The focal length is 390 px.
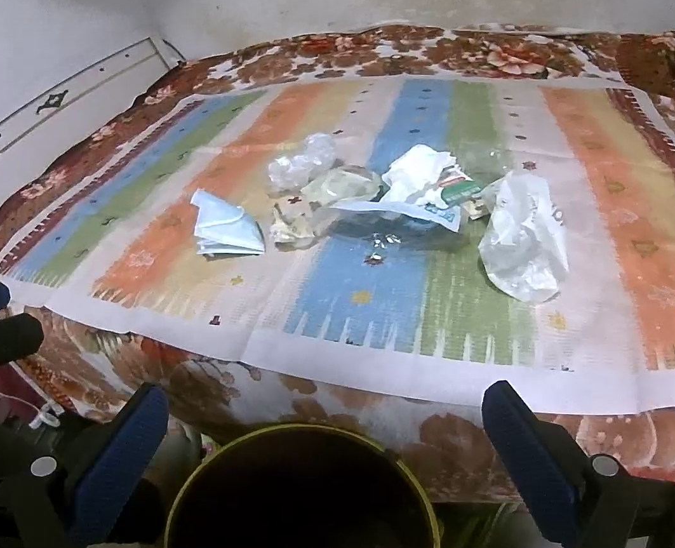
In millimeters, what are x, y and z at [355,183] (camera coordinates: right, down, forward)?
(24, -115, 486)

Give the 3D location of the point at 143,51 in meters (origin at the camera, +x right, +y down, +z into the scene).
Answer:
(-0.801, -0.937, 1.288)

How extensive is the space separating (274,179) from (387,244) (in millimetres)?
203

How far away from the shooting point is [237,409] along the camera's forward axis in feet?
1.229

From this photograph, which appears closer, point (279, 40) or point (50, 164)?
point (50, 164)

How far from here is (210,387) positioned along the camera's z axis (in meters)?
0.374

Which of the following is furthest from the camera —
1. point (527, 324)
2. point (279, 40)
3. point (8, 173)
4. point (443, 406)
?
point (279, 40)

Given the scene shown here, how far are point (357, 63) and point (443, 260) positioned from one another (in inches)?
35.25

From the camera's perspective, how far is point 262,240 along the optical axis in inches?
18.95

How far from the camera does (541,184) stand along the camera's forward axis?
326mm

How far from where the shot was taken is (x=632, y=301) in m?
0.313

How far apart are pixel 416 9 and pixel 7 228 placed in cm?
136.6

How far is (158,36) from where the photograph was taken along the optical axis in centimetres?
134.4

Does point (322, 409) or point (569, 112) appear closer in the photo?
point (322, 409)

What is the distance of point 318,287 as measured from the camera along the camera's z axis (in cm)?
39.9

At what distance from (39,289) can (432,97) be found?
857 mm

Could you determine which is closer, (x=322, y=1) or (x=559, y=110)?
(x=559, y=110)

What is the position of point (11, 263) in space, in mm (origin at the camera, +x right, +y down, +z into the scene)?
(-647, -24, 577)

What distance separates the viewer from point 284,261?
1.457 ft

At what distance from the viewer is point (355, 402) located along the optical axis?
324mm

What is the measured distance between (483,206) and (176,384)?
0.415 metres

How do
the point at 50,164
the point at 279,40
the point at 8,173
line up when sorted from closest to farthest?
the point at 8,173 → the point at 50,164 → the point at 279,40

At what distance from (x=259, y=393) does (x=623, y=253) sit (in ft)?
1.413
